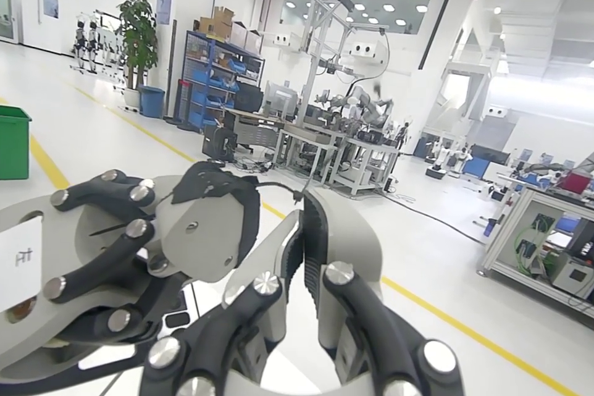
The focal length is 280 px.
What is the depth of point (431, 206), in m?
4.534
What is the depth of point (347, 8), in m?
3.521
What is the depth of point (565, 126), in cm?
552.0
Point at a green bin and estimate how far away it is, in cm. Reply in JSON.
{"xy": [4, 125], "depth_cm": 178.2}
